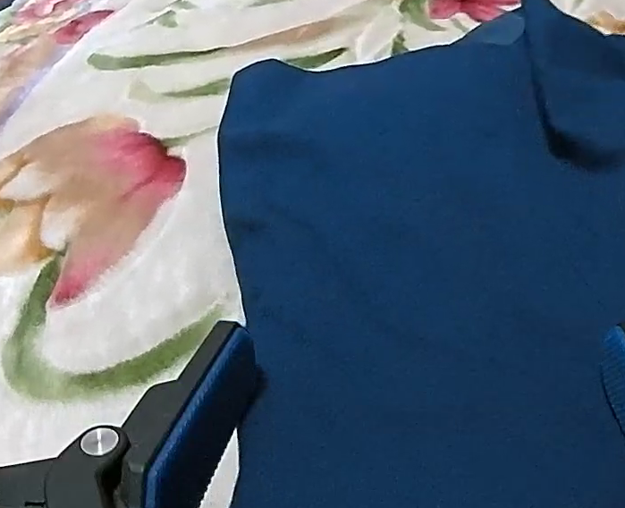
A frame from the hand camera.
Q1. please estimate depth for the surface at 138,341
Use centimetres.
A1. Looks like 20.4 cm.

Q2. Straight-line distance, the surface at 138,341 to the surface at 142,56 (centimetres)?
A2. Just about 27.1 cm.

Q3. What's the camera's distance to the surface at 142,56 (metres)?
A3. That's 0.394 m.

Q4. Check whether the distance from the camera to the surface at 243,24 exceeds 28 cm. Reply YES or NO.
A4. YES

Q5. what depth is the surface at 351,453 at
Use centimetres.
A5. Approximately 13.3 cm.

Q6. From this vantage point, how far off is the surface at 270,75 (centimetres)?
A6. I'd estimate 30.0 cm.

